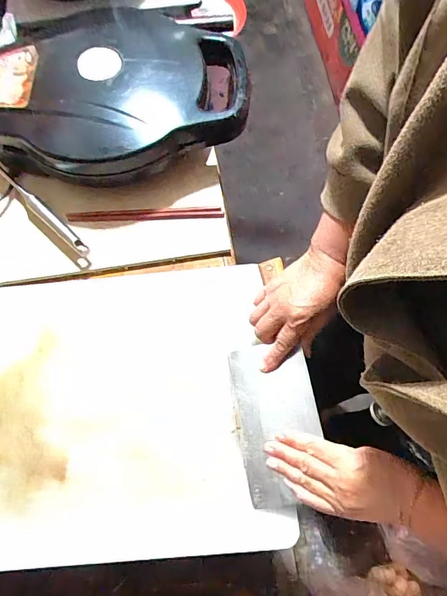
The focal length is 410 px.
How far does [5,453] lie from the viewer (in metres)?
0.509

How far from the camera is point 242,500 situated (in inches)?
18.99

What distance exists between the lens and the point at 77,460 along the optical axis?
0.510 meters

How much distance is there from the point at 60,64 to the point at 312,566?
1.157 m

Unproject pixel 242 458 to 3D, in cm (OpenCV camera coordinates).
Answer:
(2.3, 19.5, 50.0)

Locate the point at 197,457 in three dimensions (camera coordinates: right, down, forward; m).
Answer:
(-0.032, 0.197, 0.510)

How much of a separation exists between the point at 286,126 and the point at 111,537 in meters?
1.506

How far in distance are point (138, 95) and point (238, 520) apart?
0.560 m

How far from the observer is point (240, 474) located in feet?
1.622

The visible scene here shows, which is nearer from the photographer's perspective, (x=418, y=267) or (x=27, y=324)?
(x=418, y=267)

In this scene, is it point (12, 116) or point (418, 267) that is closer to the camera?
point (418, 267)

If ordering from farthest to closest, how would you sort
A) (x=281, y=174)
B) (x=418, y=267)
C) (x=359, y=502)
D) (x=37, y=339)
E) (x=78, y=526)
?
(x=281, y=174) > (x=37, y=339) > (x=78, y=526) > (x=359, y=502) > (x=418, y=267)

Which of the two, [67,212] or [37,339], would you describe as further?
[67,212]

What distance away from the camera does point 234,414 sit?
1.701 ft

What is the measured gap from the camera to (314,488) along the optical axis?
44.4 cm

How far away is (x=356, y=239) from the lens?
0.271 m

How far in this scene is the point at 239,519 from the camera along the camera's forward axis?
0.475m

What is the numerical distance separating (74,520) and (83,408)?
0.129m

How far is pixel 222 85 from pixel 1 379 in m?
1.190

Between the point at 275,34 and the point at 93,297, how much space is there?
1570 millimetres

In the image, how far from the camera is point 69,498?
487 millimetres

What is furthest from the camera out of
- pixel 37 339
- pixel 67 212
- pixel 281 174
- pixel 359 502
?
pixel 281 174

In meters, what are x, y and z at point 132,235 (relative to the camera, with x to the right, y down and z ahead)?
(-0.136, -0.094, 0.617)
